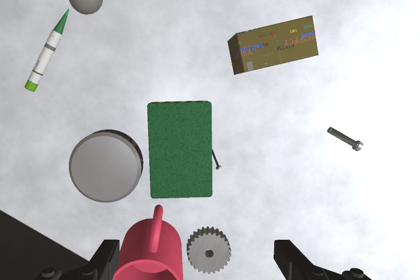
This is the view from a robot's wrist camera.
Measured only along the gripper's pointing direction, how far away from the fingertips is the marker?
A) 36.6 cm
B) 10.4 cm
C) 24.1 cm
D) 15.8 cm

C)

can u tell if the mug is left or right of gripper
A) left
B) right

A)

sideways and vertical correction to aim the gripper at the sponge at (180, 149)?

Left: 0.5 cm / up: 1.3 cm

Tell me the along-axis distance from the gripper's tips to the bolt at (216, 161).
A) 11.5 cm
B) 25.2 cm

B)

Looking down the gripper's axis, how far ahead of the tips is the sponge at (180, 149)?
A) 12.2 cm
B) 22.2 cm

B)

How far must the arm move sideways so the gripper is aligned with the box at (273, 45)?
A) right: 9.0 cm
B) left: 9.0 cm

A)

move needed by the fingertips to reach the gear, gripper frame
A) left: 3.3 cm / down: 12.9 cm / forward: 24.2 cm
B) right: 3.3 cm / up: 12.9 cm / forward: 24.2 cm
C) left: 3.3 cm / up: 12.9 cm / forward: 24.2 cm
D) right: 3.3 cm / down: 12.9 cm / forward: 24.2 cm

D)

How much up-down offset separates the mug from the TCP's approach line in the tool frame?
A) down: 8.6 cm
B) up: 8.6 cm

A)

